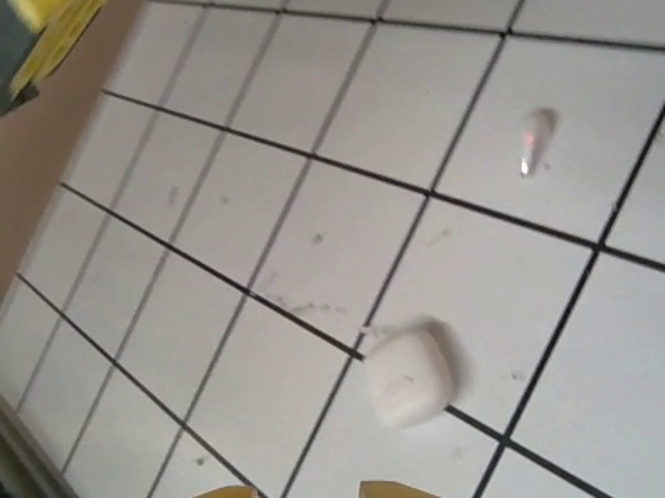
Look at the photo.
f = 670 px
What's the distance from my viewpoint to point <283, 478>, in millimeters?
378
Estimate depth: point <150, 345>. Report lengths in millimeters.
485
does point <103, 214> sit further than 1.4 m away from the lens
no
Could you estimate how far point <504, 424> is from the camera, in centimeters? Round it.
31
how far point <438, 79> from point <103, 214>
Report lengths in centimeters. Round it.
33
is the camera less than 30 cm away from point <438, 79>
no
